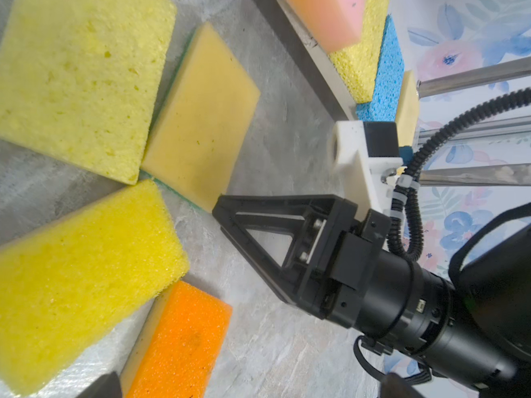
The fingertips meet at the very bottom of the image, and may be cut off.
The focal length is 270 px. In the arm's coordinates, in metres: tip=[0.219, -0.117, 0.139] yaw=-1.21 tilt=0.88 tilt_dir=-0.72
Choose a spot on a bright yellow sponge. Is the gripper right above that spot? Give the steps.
Bright yellow sponge: at (57, 286)
Spot straight below the gripper: (115, 307)
Gap right in the image ≈ -0.030 m
Gap up in the image ≈ 0.020 m
Image right, in the arm's axes = (cos(yaw), sin(yaw)) = (cos(-1.21), sin(-1.21)) = (0.353, -0.936)
Image up, in the arm's axes = (-sin(yaw), cos(yaw)) = (0.936, 0.353)
Move = gap right · image right + gap up · image up = -0.030 · (0.353, -0.936) + 0.020 · (0.936, 0.353) = (0.008, 0.035) m
Target = tip + move = (0.219, -0.117) + (0.008, 0.035) = (0.227, -0.082) m
Length of the move = √(0.008² + 0.035²) = 0.036 m
Lined up (within 0.02 m)? 0.036 ≥ 0.02, so no
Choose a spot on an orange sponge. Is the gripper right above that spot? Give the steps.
Orange sponge: at (170, 370)
Spot straight below the gripper: (115, 307)
Gap right in the image ≈ 0.039 m
Gap up in the image ≈ -0.056 m
Image right, in the arm's axes = (cos(yaw), sin(yaw)) = (cos(-1.21), sin(-1.21)) = (0.353, -0.936)
Image up, in the arm's axes = (-sin(yaw), cos(yaw)) = (0.936, 0.353)
Move = gap right · image right + gap up · image up = 0.039 · (0.353, -0.936) + (-0.056) · (0.936, 0.353) = (-0.039, -0.056) m
Target = tip + move = (0.219, -0.117) + (-0.039, -0.056) = (0.180, -0.173) m
Length of the move = √((-0.039)² + (-0.056)²) = 0.068 m
Lined up (within 0.02 m)? 0.068 ≥ 0.02, so no
